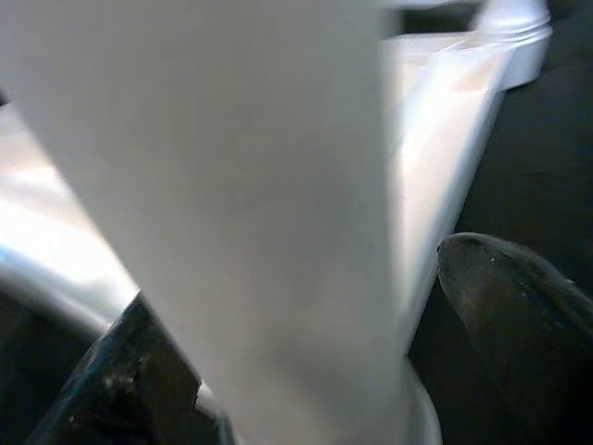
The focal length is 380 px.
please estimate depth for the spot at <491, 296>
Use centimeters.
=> 7.9 centimeters
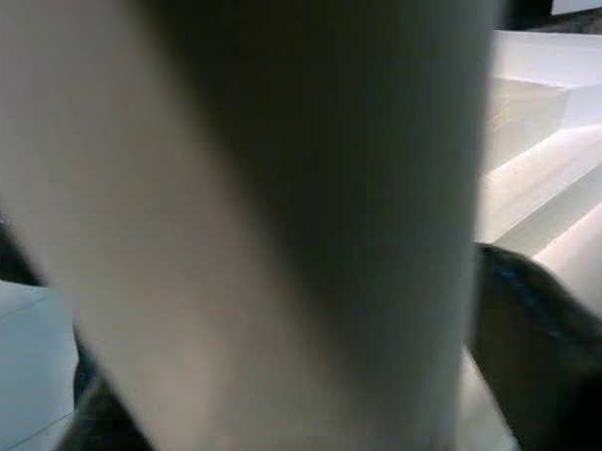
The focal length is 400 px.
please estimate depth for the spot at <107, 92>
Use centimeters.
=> 3.5 centimeters
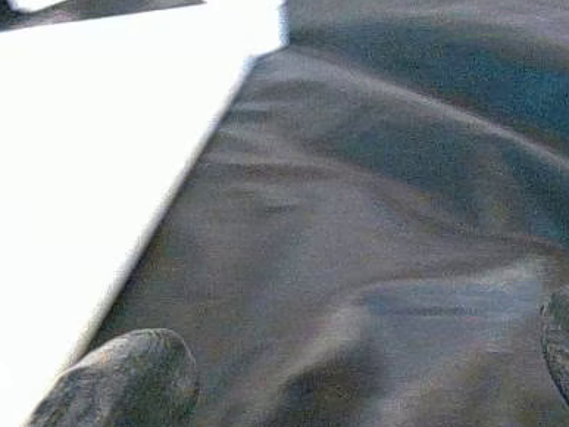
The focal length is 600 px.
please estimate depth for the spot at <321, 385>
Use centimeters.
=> 11.8 centimeters
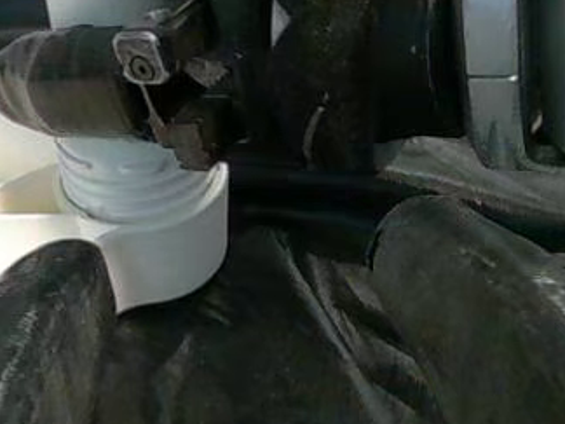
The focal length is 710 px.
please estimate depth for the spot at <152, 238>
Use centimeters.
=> 20.6 centimeters
